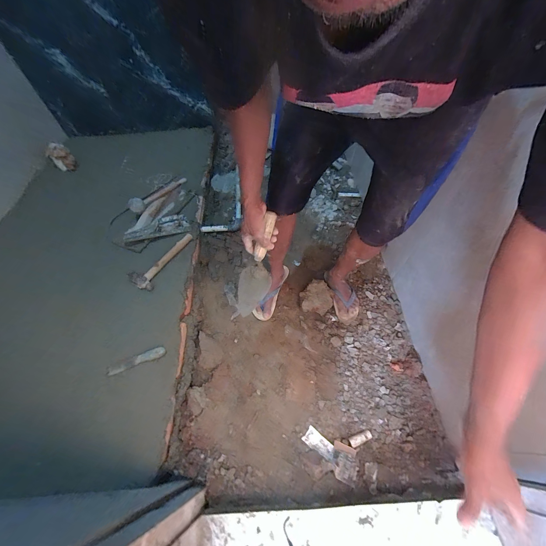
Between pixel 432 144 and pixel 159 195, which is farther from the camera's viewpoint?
pixel 159 195

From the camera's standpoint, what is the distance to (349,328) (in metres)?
0.967

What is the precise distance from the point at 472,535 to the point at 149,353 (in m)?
0.973

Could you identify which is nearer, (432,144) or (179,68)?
(432,144)

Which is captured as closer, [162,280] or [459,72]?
[459,72]

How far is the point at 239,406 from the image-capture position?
32.06 inches

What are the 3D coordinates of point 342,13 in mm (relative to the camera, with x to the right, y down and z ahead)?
(50, -188, 181)

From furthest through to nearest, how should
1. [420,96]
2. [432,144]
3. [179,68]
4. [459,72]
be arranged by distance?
1. [179,68]
2. [432,144]
3. [420,96]
4. [459,72]

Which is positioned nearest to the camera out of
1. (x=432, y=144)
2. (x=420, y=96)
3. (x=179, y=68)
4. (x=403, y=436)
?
(x=420, y=96)

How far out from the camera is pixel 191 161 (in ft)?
4.859

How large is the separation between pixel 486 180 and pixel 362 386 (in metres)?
0.698

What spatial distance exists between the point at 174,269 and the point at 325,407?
0.797 m

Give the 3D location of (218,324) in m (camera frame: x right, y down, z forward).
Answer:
(-0.211, 0.197, 0.957)

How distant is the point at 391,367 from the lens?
0.902 metres

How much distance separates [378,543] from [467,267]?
27.52 inches

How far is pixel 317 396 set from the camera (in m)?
0.851

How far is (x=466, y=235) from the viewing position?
678 millimetres

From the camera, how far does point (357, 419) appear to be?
2.671ft

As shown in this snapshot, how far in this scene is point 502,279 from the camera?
309 mm

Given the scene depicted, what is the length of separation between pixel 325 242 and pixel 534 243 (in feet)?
3.165

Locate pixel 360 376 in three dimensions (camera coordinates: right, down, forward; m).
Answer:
(0.305, 0.362, 0.876)

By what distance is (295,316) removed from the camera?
97.2 centimetres

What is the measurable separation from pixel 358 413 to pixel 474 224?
0.659m
